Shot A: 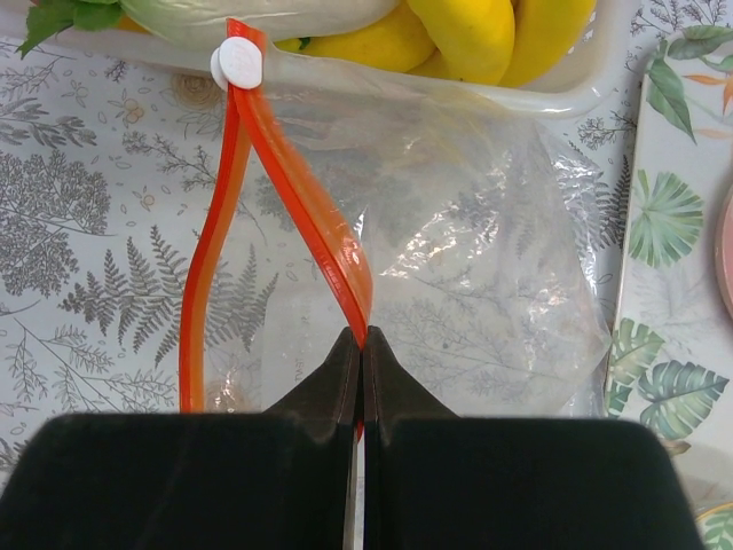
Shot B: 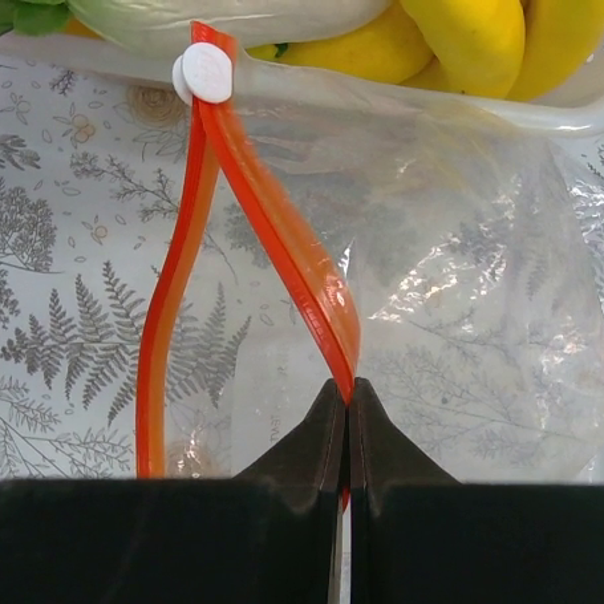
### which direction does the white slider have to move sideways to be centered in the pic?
Right

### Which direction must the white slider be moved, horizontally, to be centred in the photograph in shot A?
Right

